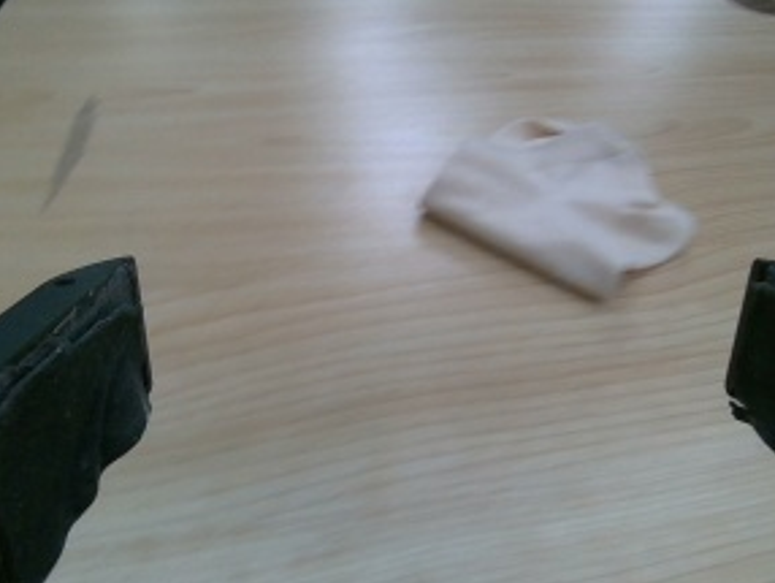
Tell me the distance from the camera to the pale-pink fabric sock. 239 millimeters.
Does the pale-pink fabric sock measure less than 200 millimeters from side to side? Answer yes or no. Yes.
